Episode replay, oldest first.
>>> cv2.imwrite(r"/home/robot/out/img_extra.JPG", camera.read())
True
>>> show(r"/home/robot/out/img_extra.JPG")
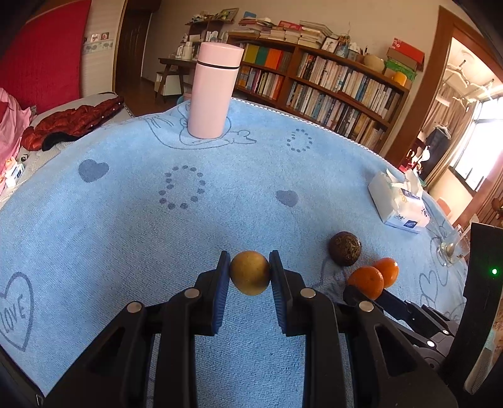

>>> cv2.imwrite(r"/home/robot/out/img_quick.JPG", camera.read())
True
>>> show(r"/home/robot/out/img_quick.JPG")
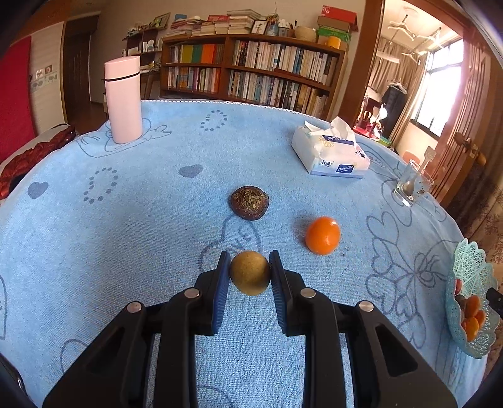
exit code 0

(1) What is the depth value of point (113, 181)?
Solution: 201 mm.
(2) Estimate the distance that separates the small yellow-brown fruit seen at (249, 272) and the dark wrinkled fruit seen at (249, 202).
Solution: 101 mm.
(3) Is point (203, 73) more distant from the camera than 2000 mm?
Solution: No.
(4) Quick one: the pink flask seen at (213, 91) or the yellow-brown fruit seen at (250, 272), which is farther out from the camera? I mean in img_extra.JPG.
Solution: The pink flask.
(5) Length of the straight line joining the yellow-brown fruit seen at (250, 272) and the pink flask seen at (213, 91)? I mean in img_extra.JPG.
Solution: 251 mm.
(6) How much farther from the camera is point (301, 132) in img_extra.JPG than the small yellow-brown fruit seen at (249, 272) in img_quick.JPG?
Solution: 258 mm.
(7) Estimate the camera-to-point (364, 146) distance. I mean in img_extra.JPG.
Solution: 1024 mm.
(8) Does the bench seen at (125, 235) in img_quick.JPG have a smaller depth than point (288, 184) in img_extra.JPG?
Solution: Yes.
